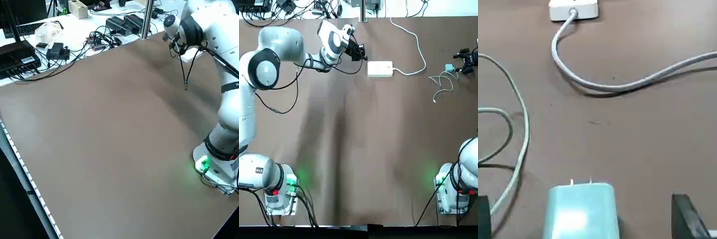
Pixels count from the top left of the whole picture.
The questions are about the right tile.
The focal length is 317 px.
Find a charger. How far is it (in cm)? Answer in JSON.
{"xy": [582, 229], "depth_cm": 16.5}
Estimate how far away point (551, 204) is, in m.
0.183
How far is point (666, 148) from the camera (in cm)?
25.4
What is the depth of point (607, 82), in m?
0.355
